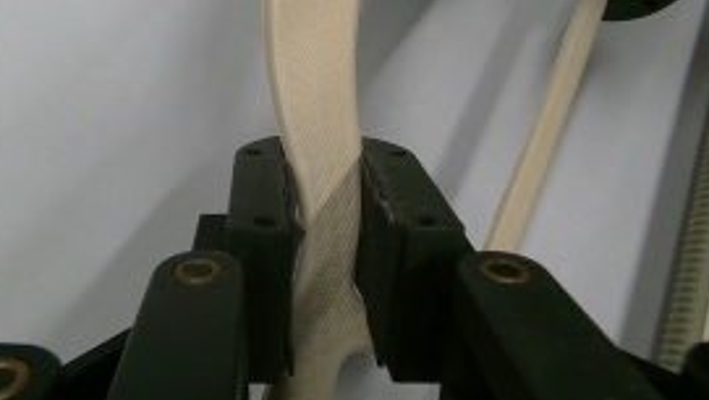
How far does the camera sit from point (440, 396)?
3.18 inches

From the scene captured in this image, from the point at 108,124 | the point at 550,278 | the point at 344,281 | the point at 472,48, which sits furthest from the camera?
the point at 472,48

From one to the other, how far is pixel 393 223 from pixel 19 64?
92 millimetres

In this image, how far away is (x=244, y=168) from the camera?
0.305 feet

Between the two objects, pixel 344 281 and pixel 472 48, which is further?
pixel 472 48

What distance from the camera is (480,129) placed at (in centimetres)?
14.6

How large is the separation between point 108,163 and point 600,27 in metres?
0.138

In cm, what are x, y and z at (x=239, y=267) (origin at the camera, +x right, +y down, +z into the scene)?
(-1.5, 0.9, 7.2)

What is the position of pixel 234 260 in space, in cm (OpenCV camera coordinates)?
(-1.6, 0.8, 7.4)

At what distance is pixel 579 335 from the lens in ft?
0.212

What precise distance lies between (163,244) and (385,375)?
5.3 centimetres

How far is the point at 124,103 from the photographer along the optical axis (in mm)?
121

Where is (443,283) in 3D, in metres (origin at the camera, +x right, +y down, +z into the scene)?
(0.012, 0.011, 0.080)

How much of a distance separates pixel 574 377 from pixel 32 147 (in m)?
0.107

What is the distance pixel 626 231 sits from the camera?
0.490ft

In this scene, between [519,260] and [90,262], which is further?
[90,262]

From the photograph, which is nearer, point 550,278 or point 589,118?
point 550,278

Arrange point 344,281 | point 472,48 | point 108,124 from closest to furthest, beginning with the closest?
point 344,281
point 108,124
point 472,48

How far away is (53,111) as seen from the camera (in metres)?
0.115

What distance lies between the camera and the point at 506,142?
0.482 feet

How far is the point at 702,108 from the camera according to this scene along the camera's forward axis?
169 millimetres

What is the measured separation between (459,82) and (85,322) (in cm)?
10.5

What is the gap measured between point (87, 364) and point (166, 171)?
0.203 feet
